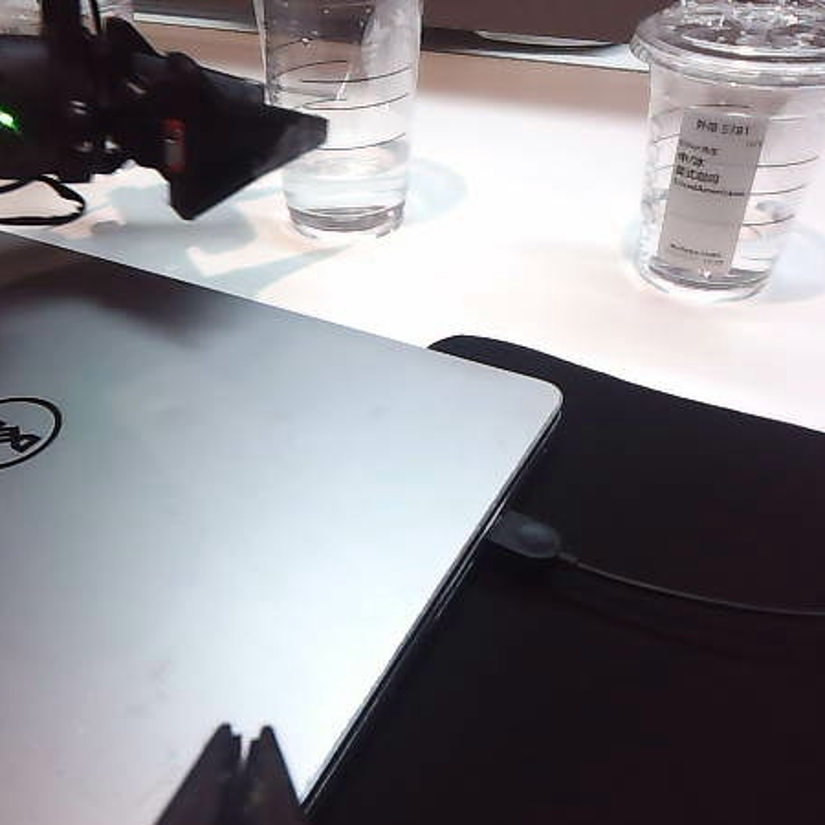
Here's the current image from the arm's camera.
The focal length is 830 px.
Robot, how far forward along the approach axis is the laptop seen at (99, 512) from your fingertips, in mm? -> 144
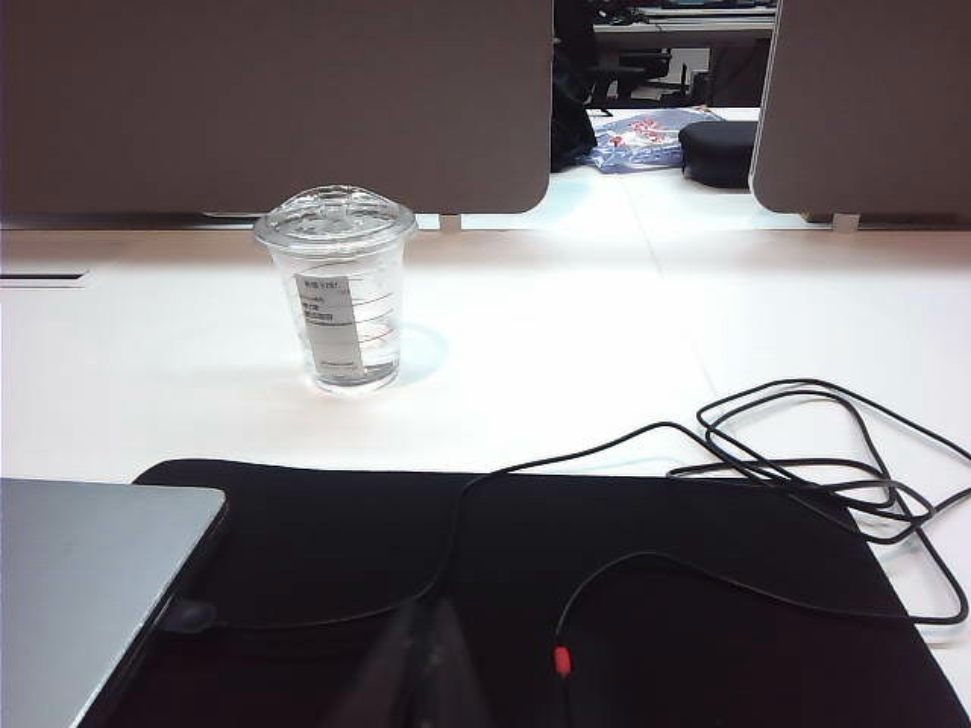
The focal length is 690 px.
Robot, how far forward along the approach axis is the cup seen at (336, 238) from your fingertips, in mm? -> 313
